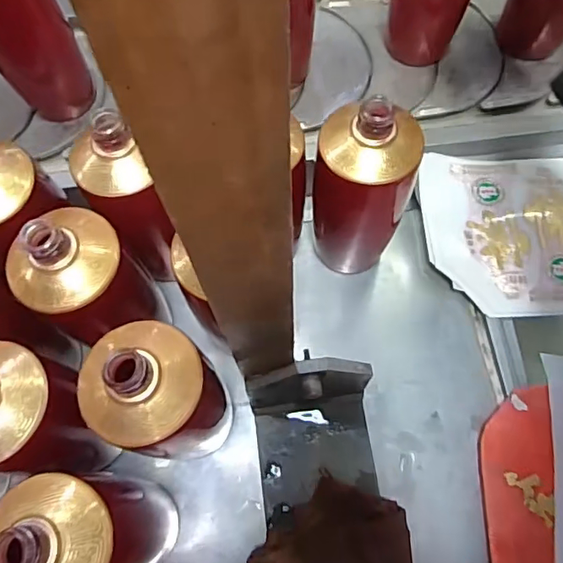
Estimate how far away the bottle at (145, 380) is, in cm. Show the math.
Opposite edges: (77, 397), (230, 397)
Actual span ≈ 11.3 cm
Span in the image = 230 - 77 = 153 px
Focal length ≈ 510 px
Depth = focal length × actual span / span in the image = 510 × 11.3 / 153 = 37.7 cm
